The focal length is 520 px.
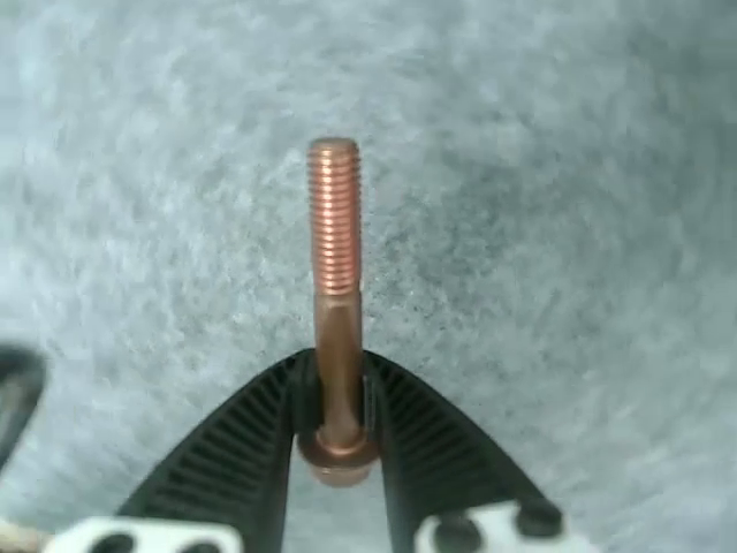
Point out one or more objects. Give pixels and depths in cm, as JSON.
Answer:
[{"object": "threaded copper bolt", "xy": [335, 220], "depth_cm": 9.0}]

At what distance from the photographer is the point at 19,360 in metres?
0.18

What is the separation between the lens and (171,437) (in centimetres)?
19.6

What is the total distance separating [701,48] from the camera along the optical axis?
0.416 feet

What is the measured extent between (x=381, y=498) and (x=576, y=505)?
7.6cm

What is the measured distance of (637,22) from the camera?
0.12 metres

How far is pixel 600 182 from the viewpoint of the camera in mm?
143

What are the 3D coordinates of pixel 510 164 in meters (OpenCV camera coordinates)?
(0.039, -0.031, 0.142)

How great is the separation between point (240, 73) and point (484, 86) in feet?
0.20

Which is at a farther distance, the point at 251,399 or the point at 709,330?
the point at 709,330

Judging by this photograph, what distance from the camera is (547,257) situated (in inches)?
6.08

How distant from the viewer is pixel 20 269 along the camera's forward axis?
6.42 inches

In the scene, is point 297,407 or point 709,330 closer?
point 297,407

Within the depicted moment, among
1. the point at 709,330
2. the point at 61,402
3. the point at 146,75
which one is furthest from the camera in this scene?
the point at 61,402

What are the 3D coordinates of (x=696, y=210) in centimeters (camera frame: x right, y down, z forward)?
(9.2, -1.9, 14.6)

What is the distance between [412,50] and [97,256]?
0.364ft

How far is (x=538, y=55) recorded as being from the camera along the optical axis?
12.9 centimetres

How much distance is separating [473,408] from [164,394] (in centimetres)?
11.0
